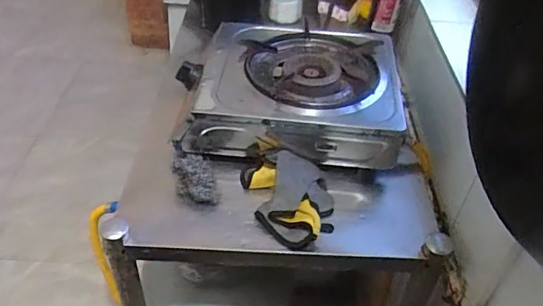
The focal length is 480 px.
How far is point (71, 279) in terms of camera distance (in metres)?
1.458

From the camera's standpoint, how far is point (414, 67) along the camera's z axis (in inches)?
39.24

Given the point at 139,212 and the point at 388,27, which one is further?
the point at 388,27

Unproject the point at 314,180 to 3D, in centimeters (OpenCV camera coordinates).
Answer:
(6.3, 4.1, 71.3)

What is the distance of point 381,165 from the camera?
77.8cm

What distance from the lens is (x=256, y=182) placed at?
2.445ft

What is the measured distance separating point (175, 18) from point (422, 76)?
1511mm

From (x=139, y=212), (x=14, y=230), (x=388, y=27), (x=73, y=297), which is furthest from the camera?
(x=14, y=230)

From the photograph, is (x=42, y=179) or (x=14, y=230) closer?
(x=14, y=230)

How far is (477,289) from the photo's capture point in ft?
2.089

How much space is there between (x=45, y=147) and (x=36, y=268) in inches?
21.19

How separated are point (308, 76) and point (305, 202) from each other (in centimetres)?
23.9

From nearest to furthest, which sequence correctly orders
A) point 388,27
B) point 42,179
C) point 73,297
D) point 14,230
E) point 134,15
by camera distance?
point 388,27, point 73,297, point 14,230, point 42,179, point 134,15

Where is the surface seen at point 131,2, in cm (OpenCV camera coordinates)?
(-67.8, -72.9, 233.3)

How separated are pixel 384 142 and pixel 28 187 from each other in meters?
1.433

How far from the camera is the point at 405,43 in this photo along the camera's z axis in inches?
40.04

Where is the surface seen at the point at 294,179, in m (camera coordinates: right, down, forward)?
(0.033, 0.039, 0.711)

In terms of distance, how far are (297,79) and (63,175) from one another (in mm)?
1281

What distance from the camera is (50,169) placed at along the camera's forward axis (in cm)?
178.6

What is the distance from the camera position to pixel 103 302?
54.96 inches

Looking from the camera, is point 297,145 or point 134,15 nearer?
point 297,145

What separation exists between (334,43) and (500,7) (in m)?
0.553

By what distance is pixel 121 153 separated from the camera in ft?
6.078
